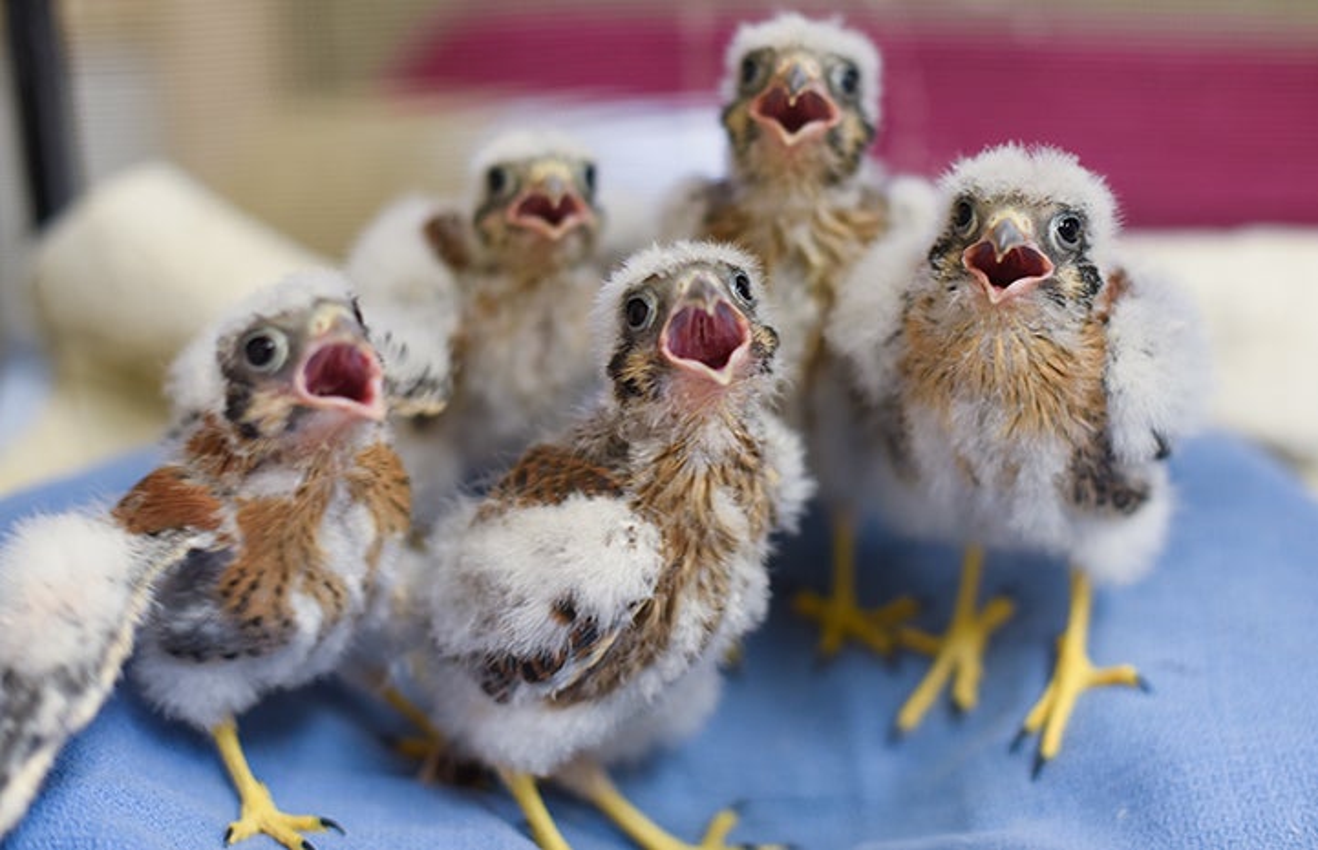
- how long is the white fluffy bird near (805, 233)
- 17.7cm
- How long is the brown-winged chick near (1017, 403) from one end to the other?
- 15.8cm
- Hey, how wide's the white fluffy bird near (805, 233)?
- 7.3cm
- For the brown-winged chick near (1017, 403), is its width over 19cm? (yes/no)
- no
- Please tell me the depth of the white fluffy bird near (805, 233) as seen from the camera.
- 54.8cm
